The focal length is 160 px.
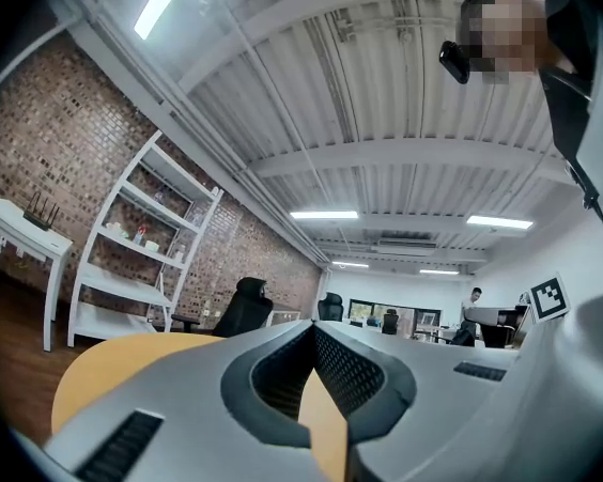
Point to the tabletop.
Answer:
(103,363)

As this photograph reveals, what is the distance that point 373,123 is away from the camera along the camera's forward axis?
144.9 centimetres

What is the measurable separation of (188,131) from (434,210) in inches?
163.81

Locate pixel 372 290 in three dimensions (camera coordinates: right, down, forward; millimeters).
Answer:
(2348, 1670, 5007)

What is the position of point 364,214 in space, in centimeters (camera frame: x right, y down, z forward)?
(126.9, -54.4, 311.9)

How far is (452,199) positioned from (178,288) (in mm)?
3967

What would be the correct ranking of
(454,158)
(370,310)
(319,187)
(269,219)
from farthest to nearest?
(370,310), (269,219), (319,187), (454,158)

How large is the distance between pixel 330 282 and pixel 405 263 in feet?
8.616

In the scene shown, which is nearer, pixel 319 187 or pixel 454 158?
pixel 454 158

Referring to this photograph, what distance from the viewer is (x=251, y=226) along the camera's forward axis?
3092 mm

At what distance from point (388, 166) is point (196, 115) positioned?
2.518m

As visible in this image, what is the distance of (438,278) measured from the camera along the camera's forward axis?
4008 mm

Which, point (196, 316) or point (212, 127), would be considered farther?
point (196, 316)

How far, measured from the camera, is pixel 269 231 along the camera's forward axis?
356.8 cm

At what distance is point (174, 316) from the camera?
0.991 m

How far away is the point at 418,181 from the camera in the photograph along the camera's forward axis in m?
1.963

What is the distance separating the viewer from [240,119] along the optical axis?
180.8 cm

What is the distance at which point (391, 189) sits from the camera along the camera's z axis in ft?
7.597
